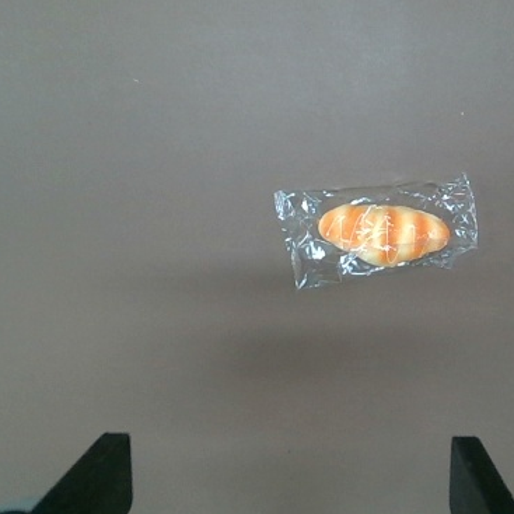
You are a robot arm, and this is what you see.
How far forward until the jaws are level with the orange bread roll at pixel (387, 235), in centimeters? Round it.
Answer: approximately 36 cm
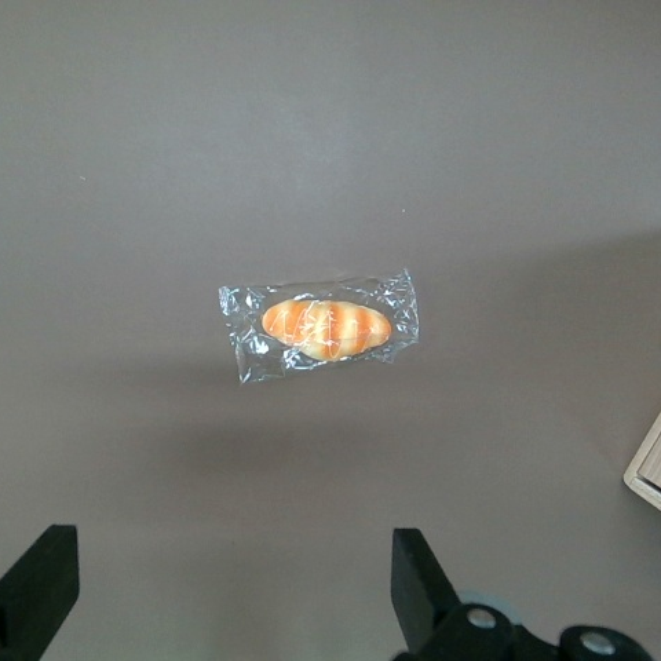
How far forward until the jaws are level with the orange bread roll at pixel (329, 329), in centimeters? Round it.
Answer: approximately 36 cm
